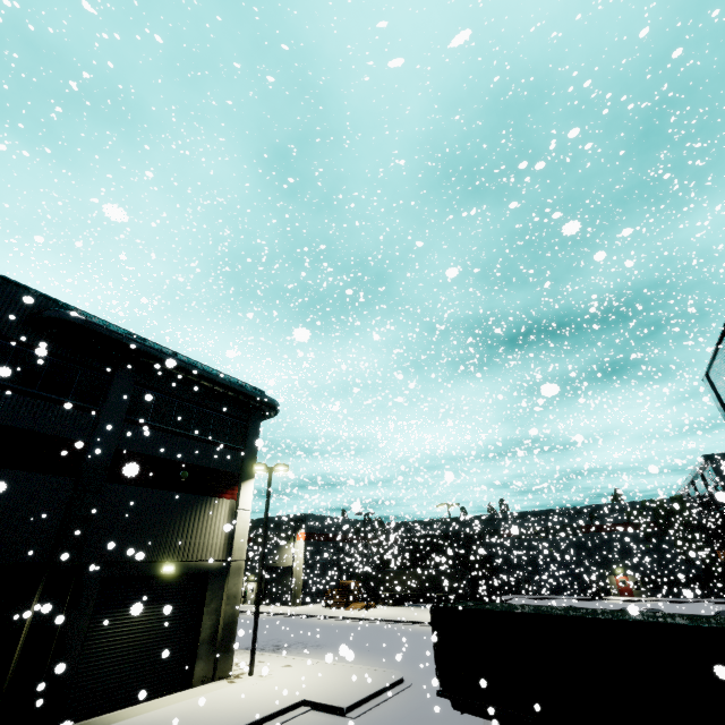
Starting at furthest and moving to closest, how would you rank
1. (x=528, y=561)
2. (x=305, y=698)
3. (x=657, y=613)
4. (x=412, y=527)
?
1. (x=412, y=527)
2. (x=528, y=561)
3. (x=305, y=698)
4. (x=657, y=613)

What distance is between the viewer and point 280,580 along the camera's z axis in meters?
49.3

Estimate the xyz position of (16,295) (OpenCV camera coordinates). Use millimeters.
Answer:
(-14059, -2738, 14727)

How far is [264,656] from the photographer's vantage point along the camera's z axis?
69.1 ft

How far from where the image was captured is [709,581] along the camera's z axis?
42125mm

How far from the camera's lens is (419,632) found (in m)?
28.3

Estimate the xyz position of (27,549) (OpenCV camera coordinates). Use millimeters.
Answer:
(-11904, 6667, 12891)

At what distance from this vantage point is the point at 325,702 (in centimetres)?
1380

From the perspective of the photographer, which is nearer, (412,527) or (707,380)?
(707,380)

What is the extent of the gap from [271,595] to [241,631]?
158 ft

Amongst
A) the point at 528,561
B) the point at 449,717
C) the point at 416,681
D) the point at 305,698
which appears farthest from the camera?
the point at 528,561

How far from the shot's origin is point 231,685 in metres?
16.0

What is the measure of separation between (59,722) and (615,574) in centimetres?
5741

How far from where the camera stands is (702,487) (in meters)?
56.5

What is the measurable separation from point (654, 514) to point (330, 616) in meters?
43.0

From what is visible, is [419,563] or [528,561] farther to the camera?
[528,561]

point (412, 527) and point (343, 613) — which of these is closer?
point (343, 613)

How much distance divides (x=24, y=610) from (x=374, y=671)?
48.5 ft

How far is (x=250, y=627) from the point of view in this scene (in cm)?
3303

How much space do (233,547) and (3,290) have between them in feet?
51.0

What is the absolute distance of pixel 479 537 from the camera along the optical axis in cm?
5203

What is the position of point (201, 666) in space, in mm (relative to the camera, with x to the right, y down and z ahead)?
(-7369, 13884, 16547)

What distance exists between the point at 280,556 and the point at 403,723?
42.6 m
